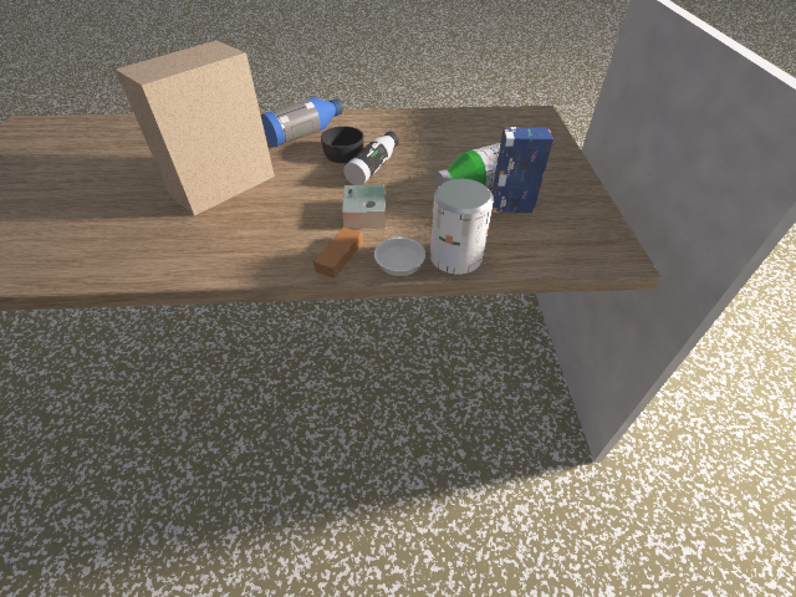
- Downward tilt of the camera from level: 47°
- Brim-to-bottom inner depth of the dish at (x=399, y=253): 1.1 centimetres
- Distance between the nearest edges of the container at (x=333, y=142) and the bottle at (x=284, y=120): 4.4 centimetres
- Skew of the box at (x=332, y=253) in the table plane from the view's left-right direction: 65°
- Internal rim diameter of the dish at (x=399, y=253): 6.5 centimetres
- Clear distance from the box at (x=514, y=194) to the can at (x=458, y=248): 9.3 centimetres
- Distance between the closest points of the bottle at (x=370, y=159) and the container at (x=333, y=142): 1.3 centimetres
